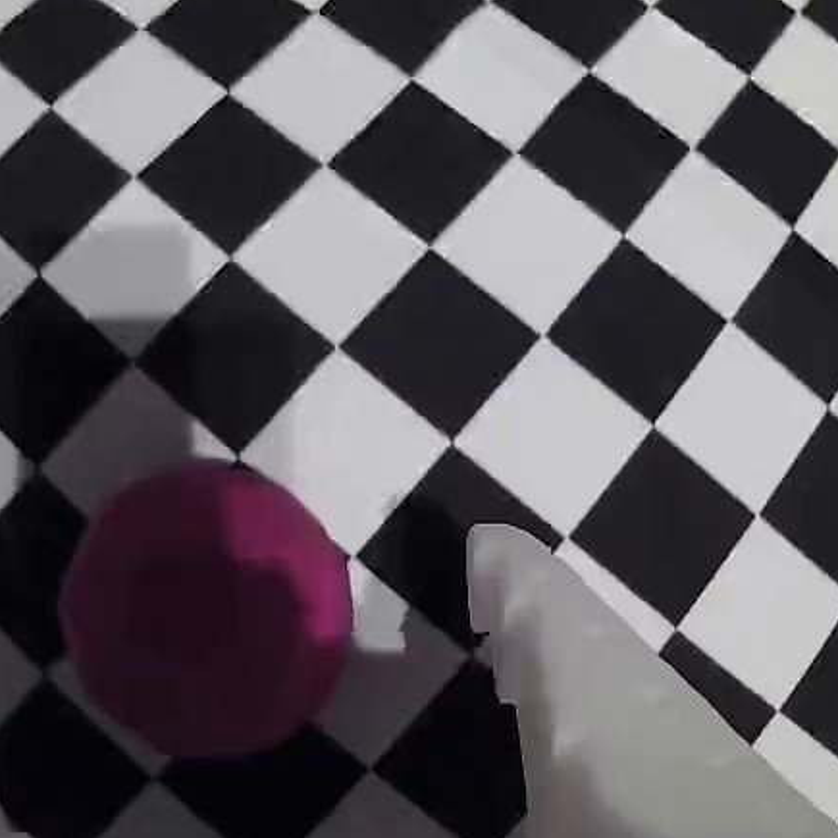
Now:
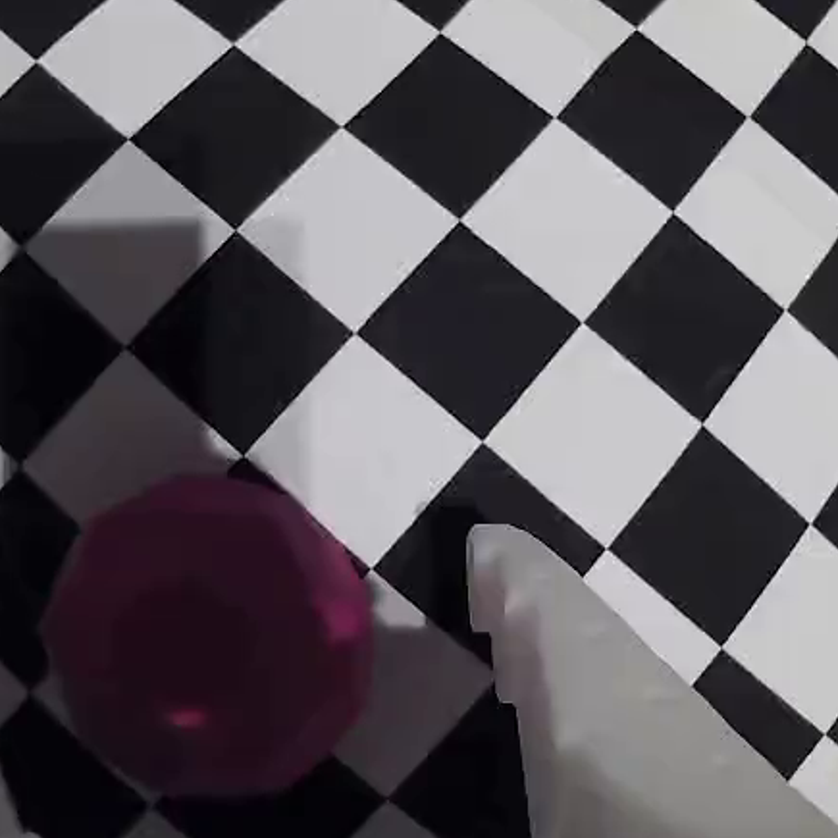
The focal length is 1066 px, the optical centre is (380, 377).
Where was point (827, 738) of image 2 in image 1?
[780, 714]
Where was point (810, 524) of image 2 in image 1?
[756, 516]
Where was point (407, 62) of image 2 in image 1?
[382, 106]
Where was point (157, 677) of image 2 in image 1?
[160, 634]
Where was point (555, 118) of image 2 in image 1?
[515, 154]
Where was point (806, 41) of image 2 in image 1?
[748, 76]
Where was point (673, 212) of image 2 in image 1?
[623, 236]
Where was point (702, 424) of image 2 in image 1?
[652, 425]
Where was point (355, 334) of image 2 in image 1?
[336, 347]
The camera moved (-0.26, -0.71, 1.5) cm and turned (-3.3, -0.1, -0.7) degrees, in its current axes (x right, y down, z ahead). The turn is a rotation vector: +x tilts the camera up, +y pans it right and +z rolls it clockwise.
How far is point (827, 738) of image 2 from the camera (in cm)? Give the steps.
In image 1: (780, 714)
Lens distortion: too large to triangulate
Depth ≈ 11.9 cm
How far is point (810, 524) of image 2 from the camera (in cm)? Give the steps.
In image 1: (756, 516)
Lens distortion: too large to triangulate
Depth ≈ 12.5 cm
